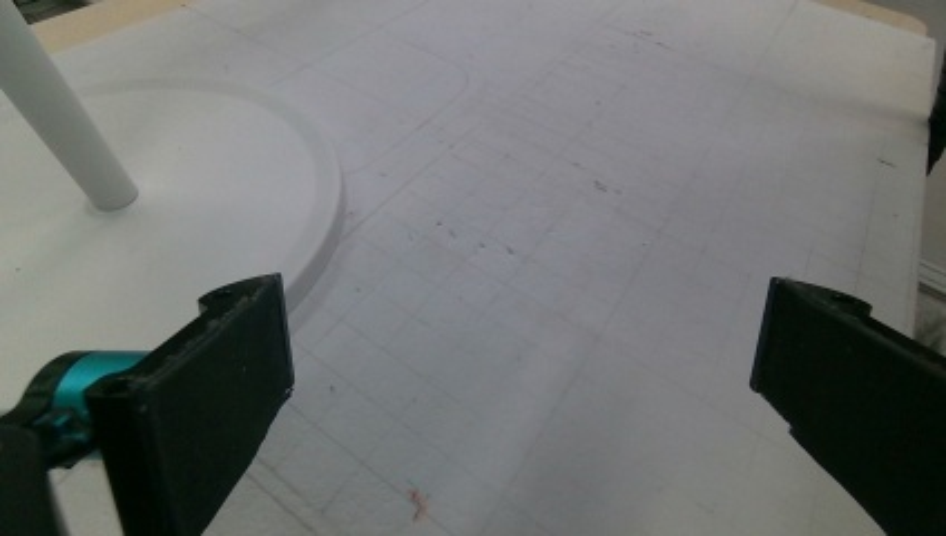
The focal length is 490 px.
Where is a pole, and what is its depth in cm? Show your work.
Location: (63, 123)
Endpoints: (30, 125), (75, 96)
Span in the image = sqrt((75 - 30)^2 + (125 - 96)^2) = 54 px
True span ≈ 1.9 cm
Distance from the camera = focal length * true span / span in the image = 490 * 1.9 / 54 = 17.2 cm
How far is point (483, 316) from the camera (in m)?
0.213
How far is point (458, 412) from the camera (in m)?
0.185
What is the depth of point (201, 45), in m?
0.332
